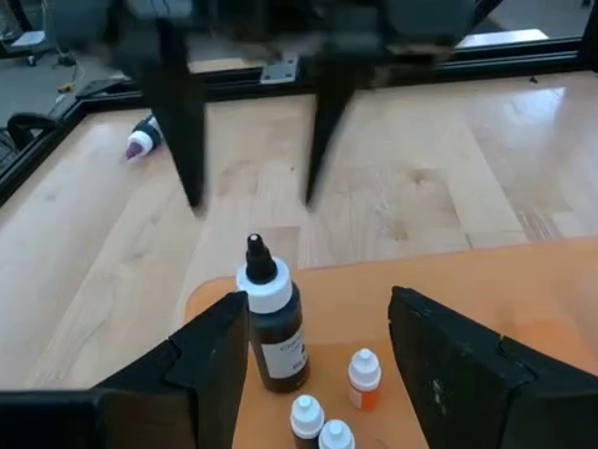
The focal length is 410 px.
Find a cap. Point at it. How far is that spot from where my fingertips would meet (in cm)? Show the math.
Where the fingertips would meet: at (316, 299), depth ≈ 11.0 cm
Cap: at (307, 417), depth ≈ 20.3 cm
Forward = object depth − fingertip depth = 20.3 − 11.0 = 9.3 cm
Right of the fingertips ≈ 0.4 cm
Down from the fingertips ≈ 7.6 cm
Total distance = √(forward² + right² + down²) = √(9.3² + 0.4² + 7.6²) = 12.0 cm
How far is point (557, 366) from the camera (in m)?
0.063
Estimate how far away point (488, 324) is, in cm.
26.8
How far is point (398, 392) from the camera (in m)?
0.246
